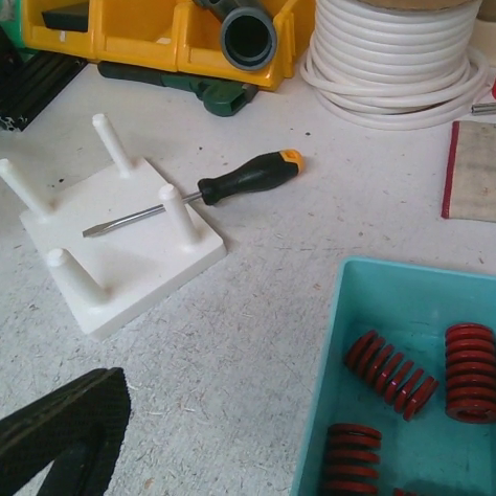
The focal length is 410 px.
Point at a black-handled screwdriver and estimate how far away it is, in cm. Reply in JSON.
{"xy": [269, 171], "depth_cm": 35.1}
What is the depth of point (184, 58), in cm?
45.1
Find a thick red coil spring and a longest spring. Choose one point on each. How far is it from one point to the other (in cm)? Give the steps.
Thick red coil spring: at (369, 359), depth ≈ 24.4 cm
Longest spring: at (351, 459), depth ≈ 21.6 cm
Offset across the image ≈ 4.9 cm
Depth offset = 24.4 − 21.6 = 2.8 cm
Straight-line distance = √(offset across the image² + depth offset²) = √(4.9² + 2.8²) = 5.6 cm
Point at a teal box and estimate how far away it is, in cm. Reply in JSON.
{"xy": [434, 454], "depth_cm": 23.2}
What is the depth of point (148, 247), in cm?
32.4
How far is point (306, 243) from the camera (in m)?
0.332
